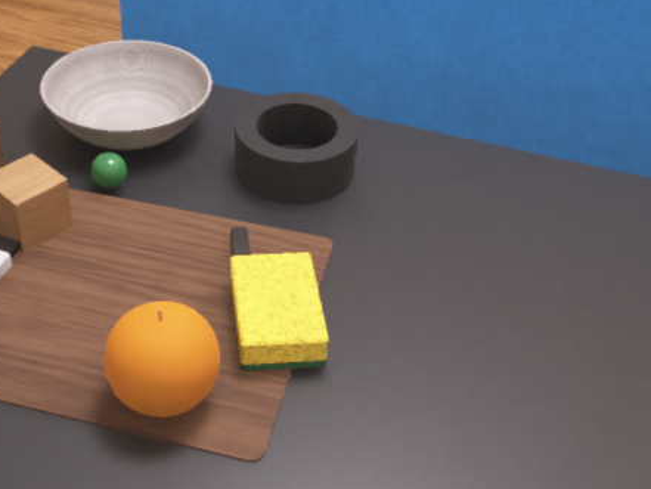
point-to-point distance the surface at (129, 76)–the cube at (27, 201):
26.2cm
the bowl at (126, 92) depth:
104.8cm
the surface at (222, 321) → the surface at (276, 269) length:
6.0cm
the cube at (27, 201) distance from viewpoint:
83.3cm
the surface at (222, 321) distance from viewpoint:
81.6cm
